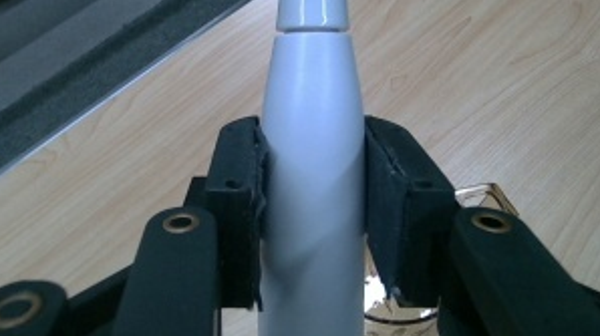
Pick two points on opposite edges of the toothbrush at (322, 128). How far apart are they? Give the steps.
Actual span ~ 2.2 cm
Opposite edges: (262, 128), (363, 128)
Apparent span = 363 - 262 = 101 px
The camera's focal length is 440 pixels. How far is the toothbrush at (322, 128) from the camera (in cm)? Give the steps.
Depth = focal length * actual span / apparent span = 440 * 2.2 / 101 = 9.6 cm
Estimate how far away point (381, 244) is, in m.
0.086
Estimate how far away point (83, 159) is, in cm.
38.5
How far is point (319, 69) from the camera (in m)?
0.091
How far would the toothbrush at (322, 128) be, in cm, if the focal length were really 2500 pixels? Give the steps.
Depth = focal length * actual span / apparent span = 2500 * 2.2 / 101 = 54.5 cm
